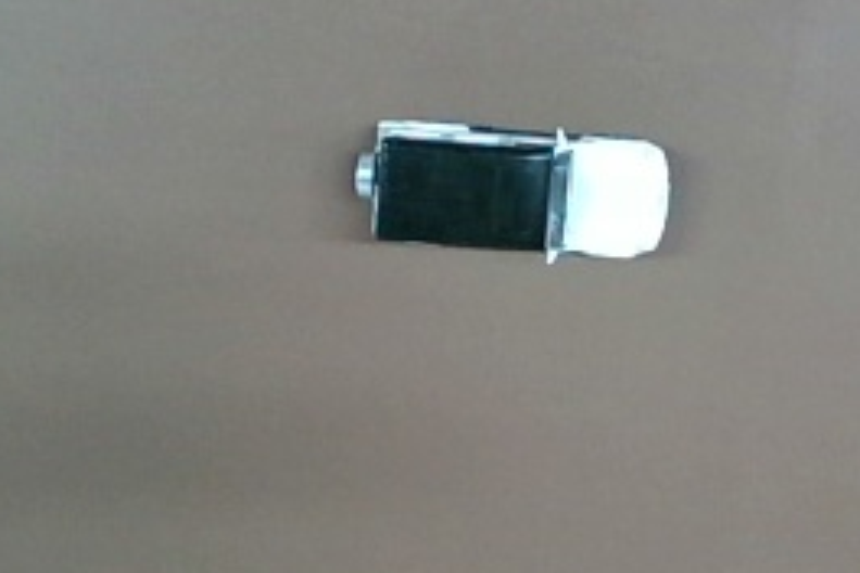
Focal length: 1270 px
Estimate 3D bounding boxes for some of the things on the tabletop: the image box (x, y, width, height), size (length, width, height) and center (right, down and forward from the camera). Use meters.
- white toy car: [355, 120, 316, 140], [0.129, 0.051, 0.041], [0.037, -0.043, 0.541] m

